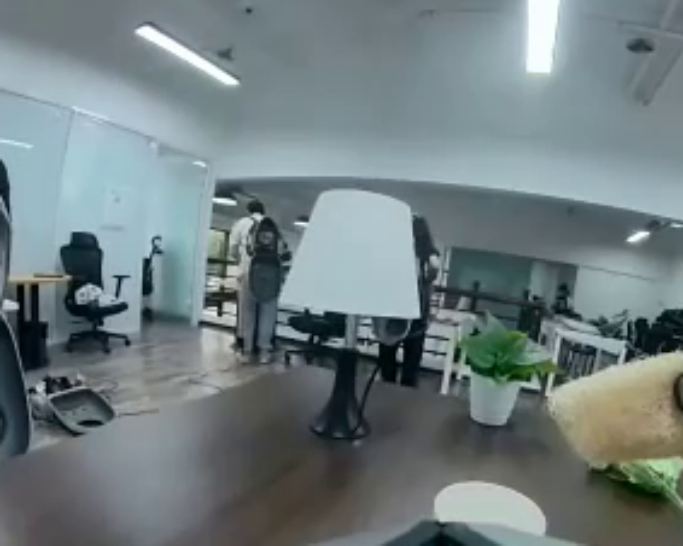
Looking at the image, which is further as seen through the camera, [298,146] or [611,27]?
[298,146]

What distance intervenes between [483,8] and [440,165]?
156.3cm

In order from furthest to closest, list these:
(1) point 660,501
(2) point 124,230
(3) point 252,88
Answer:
(3) point 252,88, (2) point 124,230, (1) point 660,501

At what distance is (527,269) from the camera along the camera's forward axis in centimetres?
430.3

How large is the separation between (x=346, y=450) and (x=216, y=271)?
5.491 meters

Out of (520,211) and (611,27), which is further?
(520,211)

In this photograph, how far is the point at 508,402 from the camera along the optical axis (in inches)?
23.33

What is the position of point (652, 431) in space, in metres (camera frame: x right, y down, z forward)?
(0.155, 0.076, 0.128)

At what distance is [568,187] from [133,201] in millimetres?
4718

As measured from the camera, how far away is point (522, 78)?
10.633ft

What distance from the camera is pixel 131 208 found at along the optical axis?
417.9 cm

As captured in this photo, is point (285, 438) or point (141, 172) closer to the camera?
point (285, 438)

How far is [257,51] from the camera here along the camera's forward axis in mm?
4372

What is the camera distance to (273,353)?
3952 millimetres

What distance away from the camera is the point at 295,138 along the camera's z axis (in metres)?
4.504

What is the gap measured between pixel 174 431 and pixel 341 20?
409.6 centimetres

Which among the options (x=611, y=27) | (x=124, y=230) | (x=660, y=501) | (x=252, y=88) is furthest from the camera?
(x=252, y=88)

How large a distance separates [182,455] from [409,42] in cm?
409.3

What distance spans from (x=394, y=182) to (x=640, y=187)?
2.644m

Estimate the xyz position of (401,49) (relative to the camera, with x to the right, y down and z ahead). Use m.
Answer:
(0.530, -2.370, 3.638)

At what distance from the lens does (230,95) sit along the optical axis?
4.890 meters

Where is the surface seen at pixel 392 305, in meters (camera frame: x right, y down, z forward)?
(0.067, 0.043, 0.490)

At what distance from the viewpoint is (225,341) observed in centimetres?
446.3
